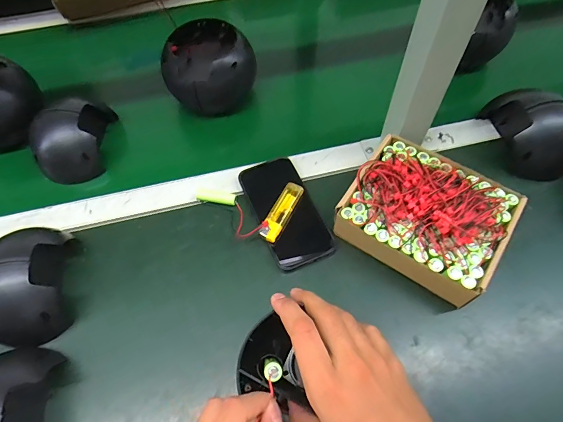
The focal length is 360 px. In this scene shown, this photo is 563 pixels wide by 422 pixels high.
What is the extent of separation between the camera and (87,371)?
0.362 m

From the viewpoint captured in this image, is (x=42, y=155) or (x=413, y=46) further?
(x=42, y=155)

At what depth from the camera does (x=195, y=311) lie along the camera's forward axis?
0.390 metres

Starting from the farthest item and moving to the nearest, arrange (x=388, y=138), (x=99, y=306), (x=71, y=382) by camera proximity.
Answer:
(x=388, y=138) > (x=99, y=306) > (x=71, y=382)

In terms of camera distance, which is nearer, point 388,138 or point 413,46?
point 413,46

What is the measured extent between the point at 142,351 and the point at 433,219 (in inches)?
13.06

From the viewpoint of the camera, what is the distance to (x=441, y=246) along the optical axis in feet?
1.190

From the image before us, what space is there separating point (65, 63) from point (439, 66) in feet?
2.151

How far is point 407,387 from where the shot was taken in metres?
0.266

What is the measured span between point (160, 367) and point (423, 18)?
43.1 cm

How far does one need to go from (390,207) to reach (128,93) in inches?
23.33

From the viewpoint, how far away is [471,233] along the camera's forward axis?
1.173ft

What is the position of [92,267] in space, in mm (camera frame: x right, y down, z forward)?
(-215, 65, 411)

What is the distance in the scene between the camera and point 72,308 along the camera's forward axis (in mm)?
385

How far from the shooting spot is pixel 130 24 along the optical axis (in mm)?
701

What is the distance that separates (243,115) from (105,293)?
13.72 inches

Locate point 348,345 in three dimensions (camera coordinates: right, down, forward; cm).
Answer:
(5.0, 10.0, 26.8)

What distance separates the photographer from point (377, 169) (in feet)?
1.322

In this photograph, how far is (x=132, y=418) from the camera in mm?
345

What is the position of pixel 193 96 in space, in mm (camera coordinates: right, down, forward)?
(-120, -157, 493)

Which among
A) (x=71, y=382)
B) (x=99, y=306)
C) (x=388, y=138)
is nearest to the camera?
(x=71, y=382)

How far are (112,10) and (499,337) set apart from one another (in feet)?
2.640

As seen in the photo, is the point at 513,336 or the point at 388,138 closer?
the point at 513,336
